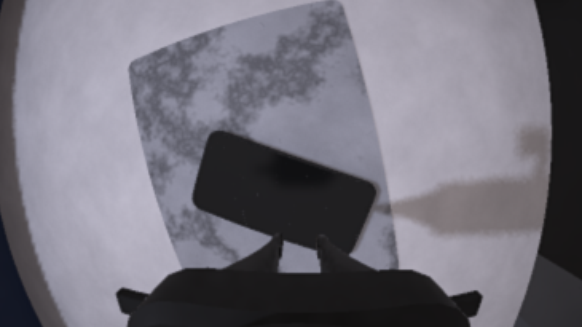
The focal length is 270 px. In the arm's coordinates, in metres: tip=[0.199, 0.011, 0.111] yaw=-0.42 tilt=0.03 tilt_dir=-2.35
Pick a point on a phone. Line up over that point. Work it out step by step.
Phone: pixel (281, 193)
Going straight down, the gripper lands at: (300, 203)
Offset right in the image: about -0.017 m
Offset up in the image: about 0.008 m
Image right, in the arm's axes = (cos(yaw), sin(yaw)) = (cos(-0.42), sin(-0.42)) = (0.913, -0.408)
Image up, in the arm's axes = (-sin(yaw), cos(yaw)) = (0.408, 0.913)
Move = offset right * image right + offset up * image up = -0.017 * (0.913, -0.408) + 0.008 * (0.408, 0.913) = (-0.012, 0.014) m
Target = tip + move = (0.199, 0.011) + (-0.012, 0.014) = (0.187, 0.025) m
Length of the move = sqrt((-0.012)^2 + 0.014^2) = 0.018 m
Lined up to begin with (within 0.02 m)? 0.018 < 0.02, so yes
